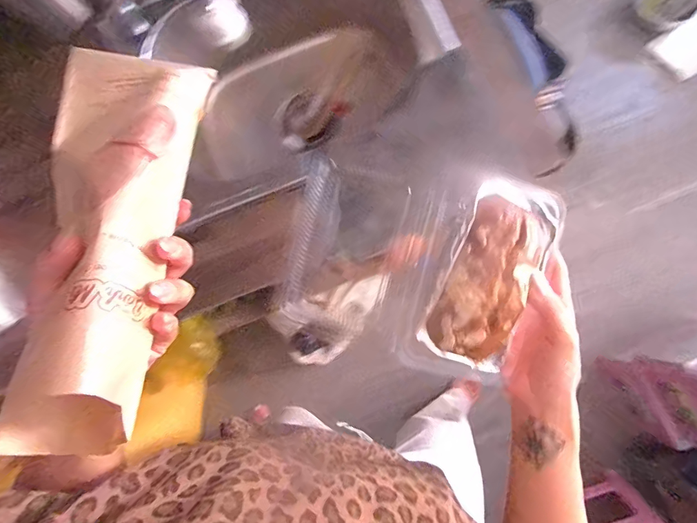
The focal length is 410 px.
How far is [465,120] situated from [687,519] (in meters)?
1.022

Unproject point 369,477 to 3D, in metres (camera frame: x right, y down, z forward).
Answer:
(0.016, 0.157, 0.296)

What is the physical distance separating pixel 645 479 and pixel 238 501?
45.84 inches

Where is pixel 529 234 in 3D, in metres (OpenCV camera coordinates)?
(0.131, -0.019, 0.286)

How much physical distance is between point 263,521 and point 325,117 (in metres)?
0.634

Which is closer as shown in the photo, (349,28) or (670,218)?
(349,28)

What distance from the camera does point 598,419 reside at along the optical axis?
1.151m

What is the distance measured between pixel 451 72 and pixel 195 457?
52.7cm

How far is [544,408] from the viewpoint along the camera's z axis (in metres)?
0.316

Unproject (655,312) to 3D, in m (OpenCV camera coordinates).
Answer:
(0.976, 0.163, 1.237)

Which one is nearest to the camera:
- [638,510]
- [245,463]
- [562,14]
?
[245,463]

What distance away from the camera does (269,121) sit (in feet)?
2.489

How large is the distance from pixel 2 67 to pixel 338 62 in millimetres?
500

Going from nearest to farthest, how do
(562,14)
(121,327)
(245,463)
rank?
(121,327), (245,463), (562,14)

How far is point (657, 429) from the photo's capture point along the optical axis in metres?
0.967

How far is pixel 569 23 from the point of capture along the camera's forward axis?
4.407ft

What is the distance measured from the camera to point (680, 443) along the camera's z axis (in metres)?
0.902

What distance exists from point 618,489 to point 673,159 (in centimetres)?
95.6

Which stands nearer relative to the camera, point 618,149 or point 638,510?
point 638,510

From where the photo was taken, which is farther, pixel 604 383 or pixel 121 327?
pixel 604 383

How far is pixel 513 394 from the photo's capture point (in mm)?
331

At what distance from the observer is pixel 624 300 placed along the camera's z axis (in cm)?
127.5

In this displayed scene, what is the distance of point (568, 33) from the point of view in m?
1.352
